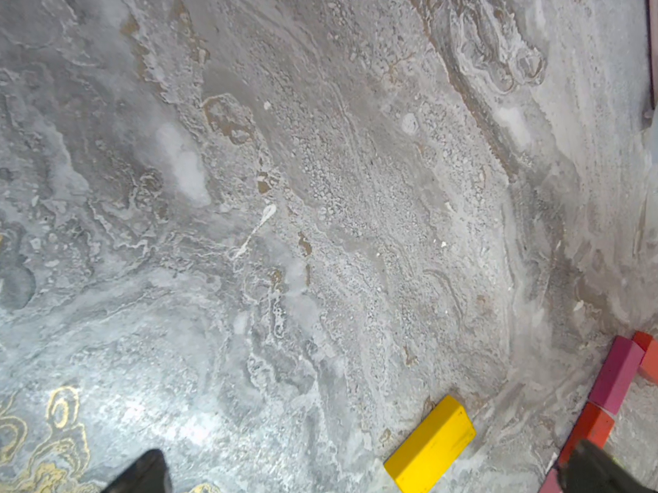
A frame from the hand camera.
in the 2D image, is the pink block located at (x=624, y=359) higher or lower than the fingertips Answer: Higher.
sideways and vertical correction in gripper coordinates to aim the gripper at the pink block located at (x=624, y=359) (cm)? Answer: Right 22.1 cm, down 16.6 cm.
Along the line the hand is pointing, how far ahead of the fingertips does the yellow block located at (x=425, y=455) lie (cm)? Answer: 10.1 cm.
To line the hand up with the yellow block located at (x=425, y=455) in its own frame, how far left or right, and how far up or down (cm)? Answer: Right 3.4 cm, down 13.8 cm.
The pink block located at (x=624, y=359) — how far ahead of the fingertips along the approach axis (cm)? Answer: 20.6 cm.
